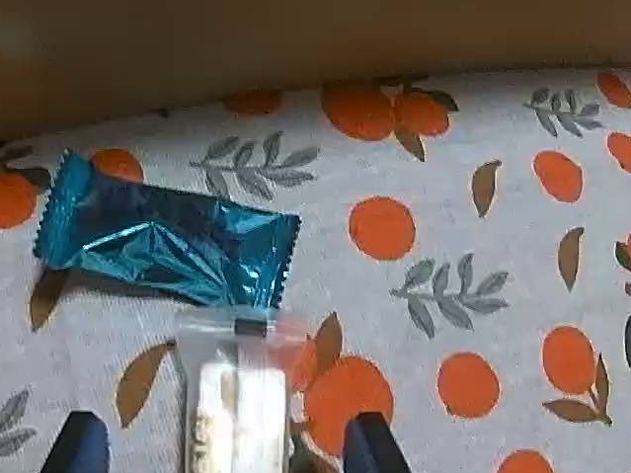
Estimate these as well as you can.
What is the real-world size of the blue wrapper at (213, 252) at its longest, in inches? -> My estimate is 2.6 in.
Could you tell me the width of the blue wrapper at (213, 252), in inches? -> Maybe 1.0 in.
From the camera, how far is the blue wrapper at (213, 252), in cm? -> About 15.5 cm.
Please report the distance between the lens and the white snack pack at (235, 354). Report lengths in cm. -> Depth: 14.8 cm.
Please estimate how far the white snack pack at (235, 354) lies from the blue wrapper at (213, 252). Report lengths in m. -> Estimated: 0.027 m.
